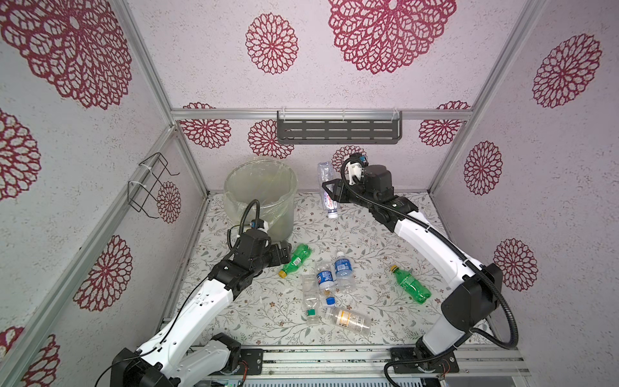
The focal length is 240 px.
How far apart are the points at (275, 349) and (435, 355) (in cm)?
47.3
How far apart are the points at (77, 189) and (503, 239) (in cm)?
127.7
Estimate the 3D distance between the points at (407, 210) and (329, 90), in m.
0.578
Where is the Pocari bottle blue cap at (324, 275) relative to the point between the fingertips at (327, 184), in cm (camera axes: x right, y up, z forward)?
-0.4, -32.1, 10.1
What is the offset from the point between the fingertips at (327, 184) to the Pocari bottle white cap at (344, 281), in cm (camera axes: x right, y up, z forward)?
7.6, -35.7, 15.5
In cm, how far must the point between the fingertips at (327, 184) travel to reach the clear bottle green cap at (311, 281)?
36.2
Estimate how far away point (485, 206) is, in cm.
91.9
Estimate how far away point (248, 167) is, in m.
0.946
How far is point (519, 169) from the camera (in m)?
0.768
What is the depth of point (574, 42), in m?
0.613
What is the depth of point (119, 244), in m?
0.715
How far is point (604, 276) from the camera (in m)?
0.554
